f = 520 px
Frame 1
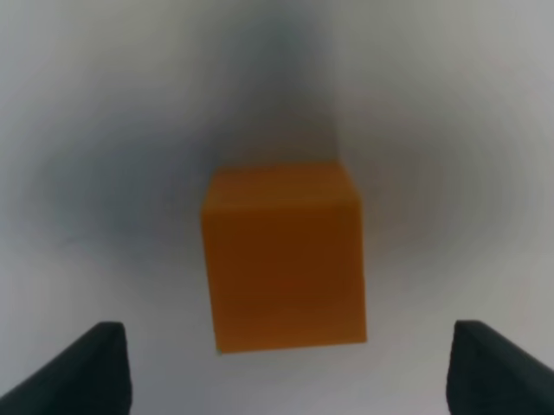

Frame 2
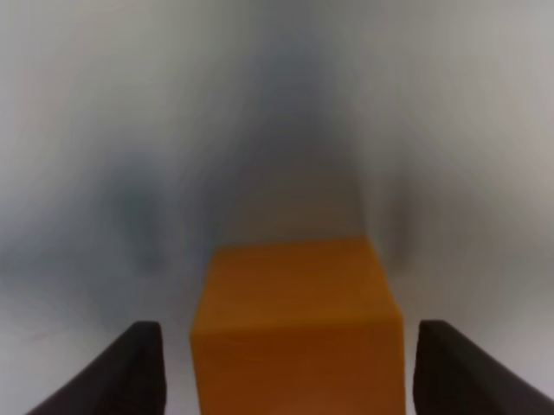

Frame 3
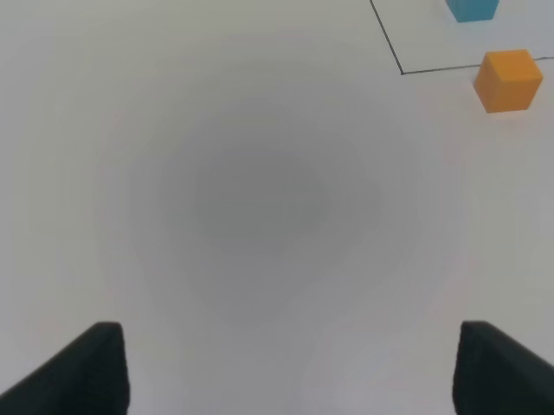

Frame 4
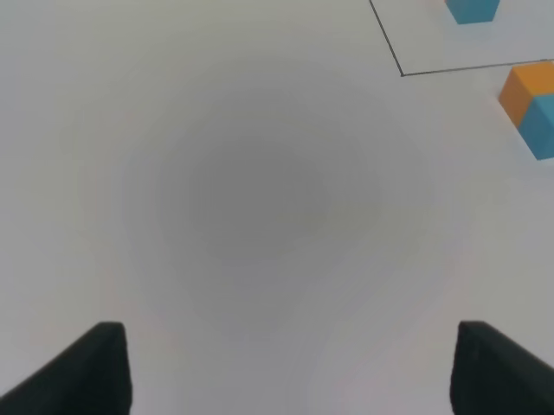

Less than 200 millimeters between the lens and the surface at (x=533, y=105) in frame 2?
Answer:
Yes
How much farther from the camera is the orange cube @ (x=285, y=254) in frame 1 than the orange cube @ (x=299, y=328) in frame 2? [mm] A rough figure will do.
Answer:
30 millimeters
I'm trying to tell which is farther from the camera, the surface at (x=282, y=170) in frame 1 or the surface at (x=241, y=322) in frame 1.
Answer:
The surface at (x=282, y=170) in frame 1
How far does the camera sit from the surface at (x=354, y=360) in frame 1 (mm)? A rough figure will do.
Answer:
203 millimeters
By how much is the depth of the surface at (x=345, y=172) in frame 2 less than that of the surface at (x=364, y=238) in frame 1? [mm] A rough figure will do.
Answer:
43 millimeters
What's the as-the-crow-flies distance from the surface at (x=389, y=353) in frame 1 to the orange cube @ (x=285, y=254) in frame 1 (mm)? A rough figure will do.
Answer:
88 millimeters
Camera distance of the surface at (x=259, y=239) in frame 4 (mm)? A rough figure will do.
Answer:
415 millimeters
